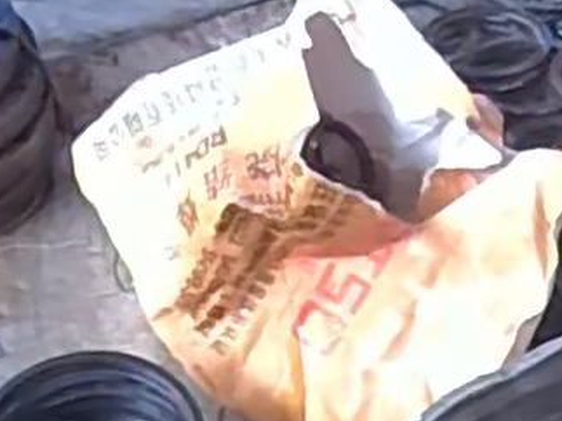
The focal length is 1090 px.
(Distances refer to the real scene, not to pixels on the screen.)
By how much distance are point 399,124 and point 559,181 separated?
0.179 meters

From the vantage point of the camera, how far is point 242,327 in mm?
872

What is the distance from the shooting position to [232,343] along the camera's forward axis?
872mm

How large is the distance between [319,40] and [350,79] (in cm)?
4.7

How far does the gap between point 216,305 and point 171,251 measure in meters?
0.055

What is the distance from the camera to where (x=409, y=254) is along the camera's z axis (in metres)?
0.848

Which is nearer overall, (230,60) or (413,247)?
(413,247)

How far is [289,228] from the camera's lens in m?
0.802

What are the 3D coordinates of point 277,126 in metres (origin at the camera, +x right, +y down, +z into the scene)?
(-0.002, -0.064, 0.827)

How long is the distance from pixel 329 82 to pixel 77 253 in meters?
0.278

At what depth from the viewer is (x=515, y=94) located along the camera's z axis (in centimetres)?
107.5

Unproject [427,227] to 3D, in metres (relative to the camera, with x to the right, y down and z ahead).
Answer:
(0.115, 0.013, 0.845)

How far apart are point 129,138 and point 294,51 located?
0.585ft

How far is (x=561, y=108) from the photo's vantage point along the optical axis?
1051mm

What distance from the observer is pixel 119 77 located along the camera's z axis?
1.140m

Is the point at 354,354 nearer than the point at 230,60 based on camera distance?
Yes

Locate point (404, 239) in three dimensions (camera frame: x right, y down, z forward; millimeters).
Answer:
(96, 22, 842)

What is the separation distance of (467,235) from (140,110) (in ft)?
1.030

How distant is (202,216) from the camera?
2.693 feet

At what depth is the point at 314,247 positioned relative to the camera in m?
0.840
